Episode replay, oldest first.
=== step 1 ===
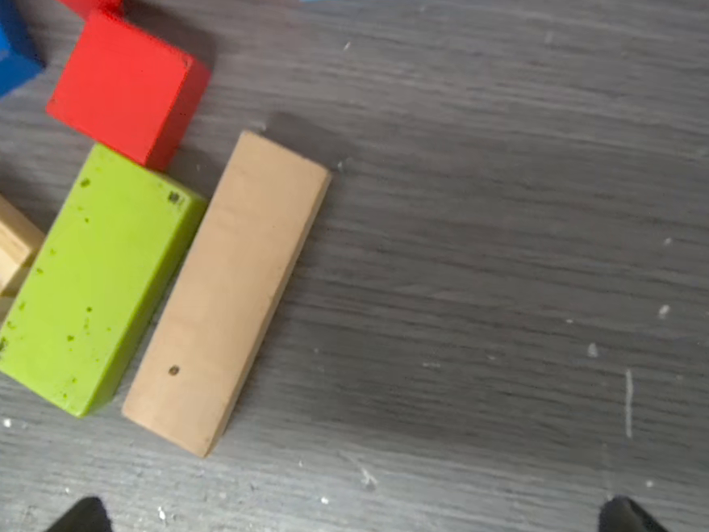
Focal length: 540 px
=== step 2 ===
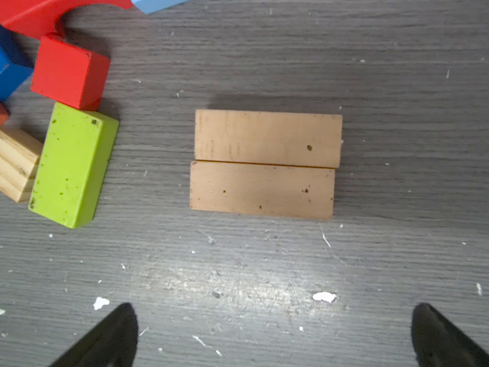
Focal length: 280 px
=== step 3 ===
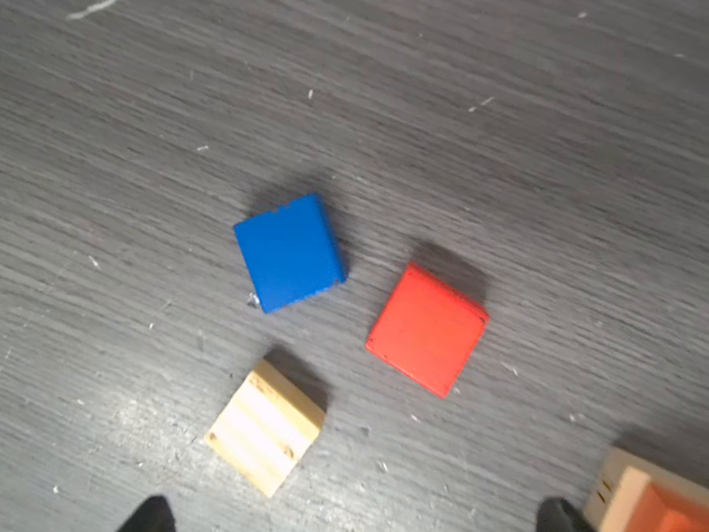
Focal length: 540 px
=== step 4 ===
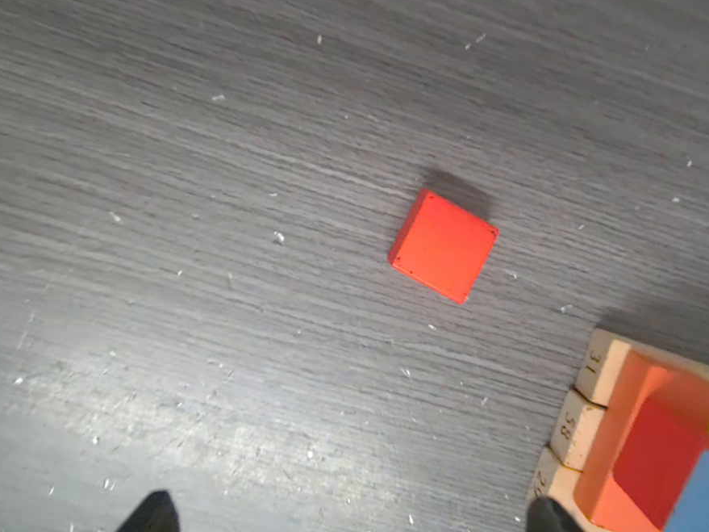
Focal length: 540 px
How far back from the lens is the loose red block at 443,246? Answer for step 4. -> about 7.6 inches
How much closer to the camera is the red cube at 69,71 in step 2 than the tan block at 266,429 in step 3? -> 1.1 inches
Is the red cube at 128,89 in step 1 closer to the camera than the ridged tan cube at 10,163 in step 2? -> yes
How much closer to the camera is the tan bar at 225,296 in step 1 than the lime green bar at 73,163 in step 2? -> 0.9 inches
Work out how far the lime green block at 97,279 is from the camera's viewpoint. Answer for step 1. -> about 5.4 inches
